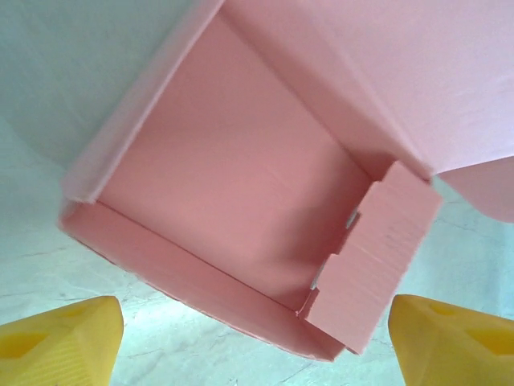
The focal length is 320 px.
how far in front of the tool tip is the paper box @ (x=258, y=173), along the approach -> Around 8.7 centimetres.
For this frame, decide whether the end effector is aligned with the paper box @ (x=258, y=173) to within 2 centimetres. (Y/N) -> Y.
